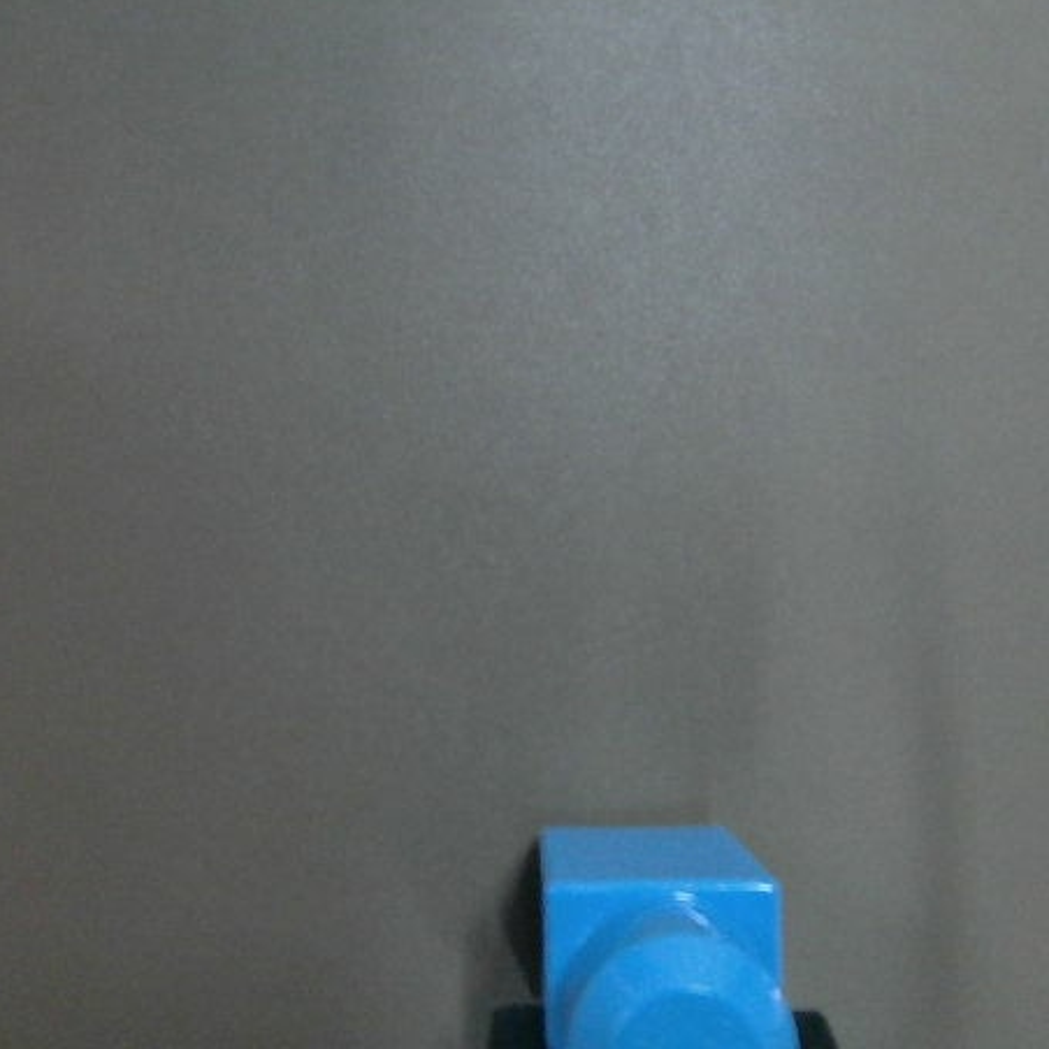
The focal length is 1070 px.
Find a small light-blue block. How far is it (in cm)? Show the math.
Position in the image: (657, 915)
Endpoints: (545, 940), (780, 936)
Size in the image = √((780 − 545)² + (940 − 936)²) = 235 px
Physical size ≈ 3.3 cm
Distance = focal length × physical size / size in the image = 1070 × 3.3 / 235 = 15.0 cm
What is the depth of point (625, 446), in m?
0.193
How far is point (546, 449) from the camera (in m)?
0.191
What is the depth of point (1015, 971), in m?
0.188
